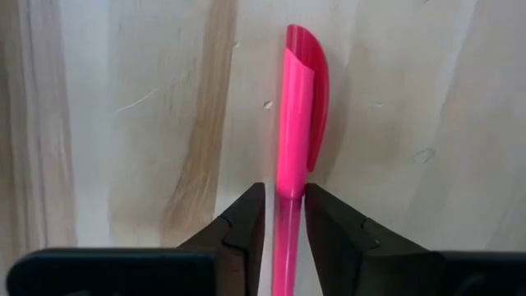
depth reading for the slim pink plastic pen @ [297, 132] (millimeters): 98
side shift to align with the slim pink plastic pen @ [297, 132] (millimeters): 2 right
